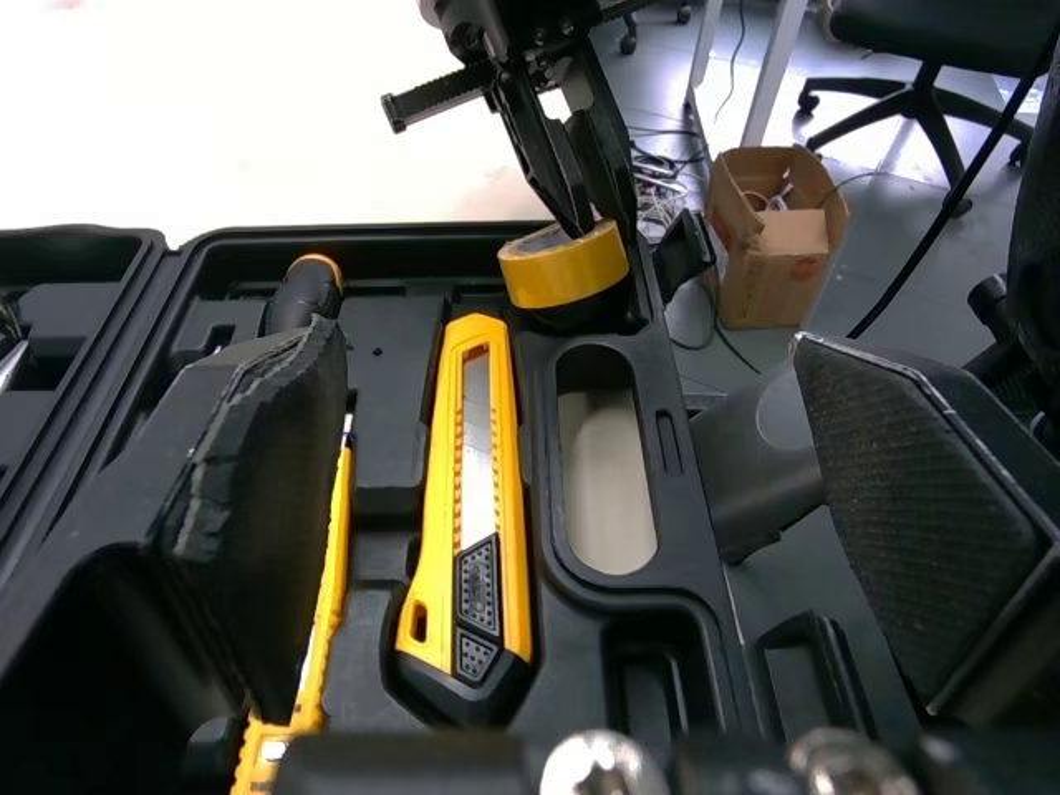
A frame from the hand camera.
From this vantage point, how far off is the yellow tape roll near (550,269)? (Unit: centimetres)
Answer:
23.5 cm
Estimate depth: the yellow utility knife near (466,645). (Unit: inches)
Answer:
6.6 in
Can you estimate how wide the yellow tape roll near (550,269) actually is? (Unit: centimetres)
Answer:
4.5 cm
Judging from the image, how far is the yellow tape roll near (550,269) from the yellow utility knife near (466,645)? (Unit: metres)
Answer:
0.130 m
